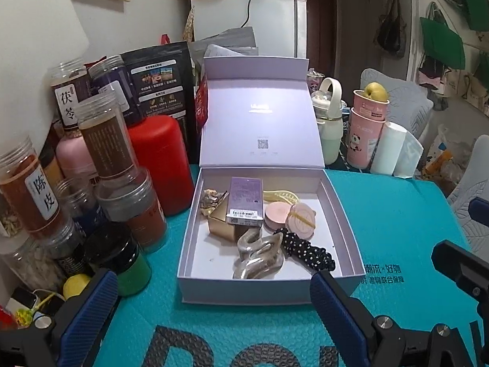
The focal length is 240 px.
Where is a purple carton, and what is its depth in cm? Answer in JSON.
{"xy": [246, 197], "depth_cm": 34.9}
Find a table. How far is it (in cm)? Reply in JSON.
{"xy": [390, 211], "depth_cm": 37.2}
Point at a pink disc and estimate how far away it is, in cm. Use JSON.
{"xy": [303, 225], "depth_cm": 34.2}
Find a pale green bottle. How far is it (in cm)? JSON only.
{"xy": [329, 128], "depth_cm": 44.2}
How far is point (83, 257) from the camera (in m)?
0.290
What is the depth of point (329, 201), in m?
0.360
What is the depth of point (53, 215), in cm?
24.6
